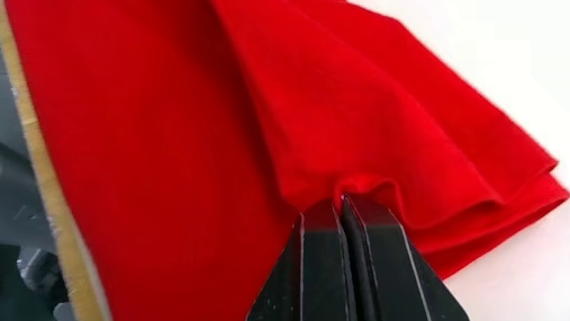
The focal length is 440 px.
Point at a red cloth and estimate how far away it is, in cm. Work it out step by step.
Location: (178, 121)
Edge pixels: (56, 166), (414, 38)
Size in the image = √((414 − 56)² + (166 − 38)²) = 380 px
True size ≈ 12.6 cm
Depth = focal length × true size / size in the image = 440 × 12.6 / 380 = 14.6 cm
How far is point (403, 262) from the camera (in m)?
0.07
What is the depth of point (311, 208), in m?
0.09
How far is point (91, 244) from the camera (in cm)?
12.7
